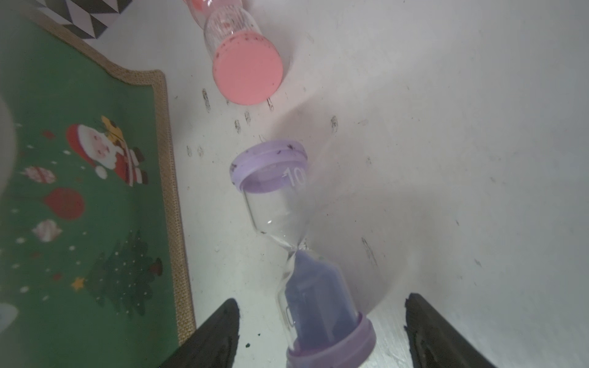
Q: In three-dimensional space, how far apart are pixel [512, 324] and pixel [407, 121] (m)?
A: Estimated: 0.103 m.
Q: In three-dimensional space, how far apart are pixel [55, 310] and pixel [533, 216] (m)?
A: Estimated: 0.233 m.
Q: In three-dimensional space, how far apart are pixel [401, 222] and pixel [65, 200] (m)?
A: Estimated: 0.187 m.
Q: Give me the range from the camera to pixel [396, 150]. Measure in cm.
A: 12.1 cm from the camera.
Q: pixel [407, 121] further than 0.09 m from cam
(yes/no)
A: yes
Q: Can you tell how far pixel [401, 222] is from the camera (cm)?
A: Estimated at 11.5 cm.
